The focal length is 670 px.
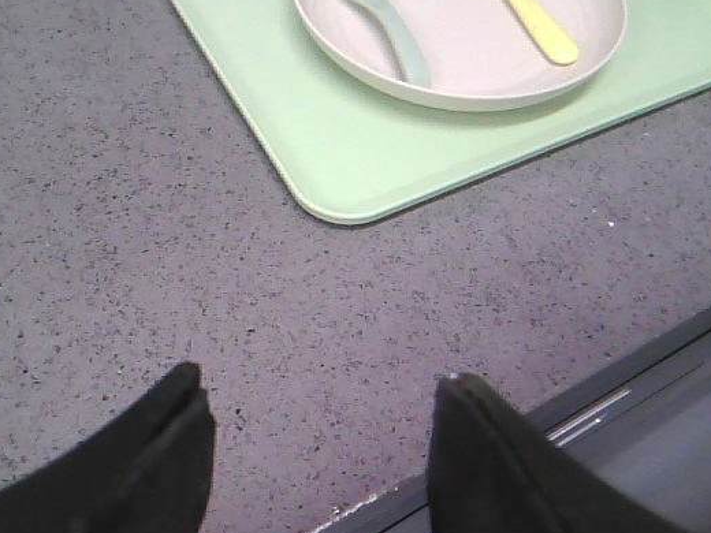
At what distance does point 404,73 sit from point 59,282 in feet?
0.778

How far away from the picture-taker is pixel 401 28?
44.1cm

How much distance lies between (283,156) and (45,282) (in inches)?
5.79

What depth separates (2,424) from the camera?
29.6cm

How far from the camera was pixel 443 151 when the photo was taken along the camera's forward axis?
0.406 metres

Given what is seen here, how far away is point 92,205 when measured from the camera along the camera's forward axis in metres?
0.367

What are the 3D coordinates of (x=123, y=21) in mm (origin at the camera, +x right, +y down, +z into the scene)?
(-159, -168, 456)

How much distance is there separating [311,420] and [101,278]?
0.131m

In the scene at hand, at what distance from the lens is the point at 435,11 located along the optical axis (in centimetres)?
47.8

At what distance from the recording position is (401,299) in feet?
1.144

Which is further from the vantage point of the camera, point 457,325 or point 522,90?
point 522,90

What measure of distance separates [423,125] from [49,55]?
24.5cm

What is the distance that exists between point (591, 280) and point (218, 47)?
0.279 metres

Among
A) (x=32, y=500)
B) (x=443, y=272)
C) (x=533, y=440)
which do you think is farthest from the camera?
(x=443, y=272)

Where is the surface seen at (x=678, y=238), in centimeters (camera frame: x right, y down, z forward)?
(18.2, -1.6, 38.6)

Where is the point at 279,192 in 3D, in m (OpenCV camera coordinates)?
(-0.043, -0.043, 0.382)

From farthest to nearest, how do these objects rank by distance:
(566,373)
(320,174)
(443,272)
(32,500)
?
(320,174), (443,272), (566,373), (32,500)

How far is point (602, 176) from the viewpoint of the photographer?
1.339 feet

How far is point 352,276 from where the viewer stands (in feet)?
1.162

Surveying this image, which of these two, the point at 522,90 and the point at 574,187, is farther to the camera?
the point at 522,90

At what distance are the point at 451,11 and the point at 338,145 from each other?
154mm

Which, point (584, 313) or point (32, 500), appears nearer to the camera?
point (32, 500)

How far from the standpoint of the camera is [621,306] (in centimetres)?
35.7
